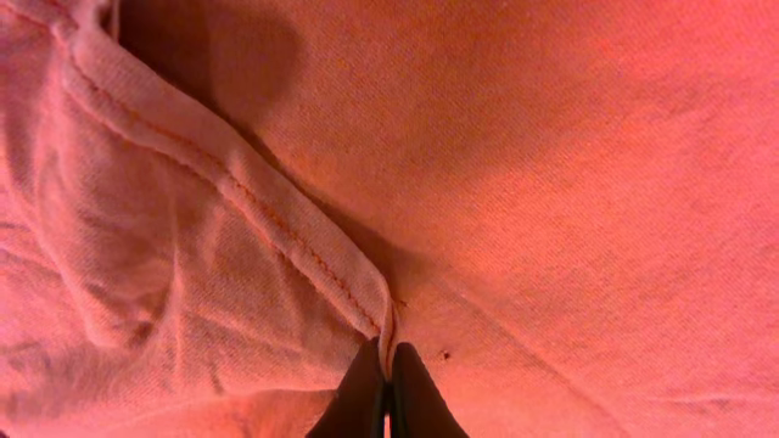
How far sideways must you move the gripper to be aligned with the fabric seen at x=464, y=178? No need to be exact. 2 cm to the right
What forward advance puts the fingertips level with the fabric? No need to be exact. 2 cm
